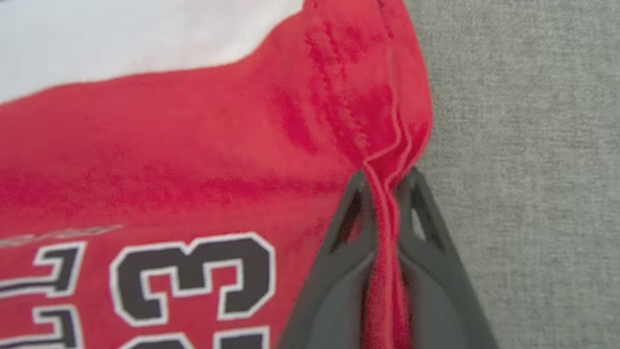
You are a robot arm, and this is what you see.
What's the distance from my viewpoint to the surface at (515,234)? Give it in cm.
11.3
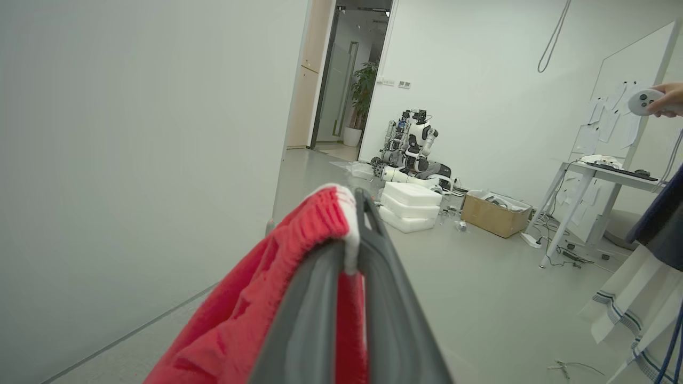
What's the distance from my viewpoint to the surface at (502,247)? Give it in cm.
208.8
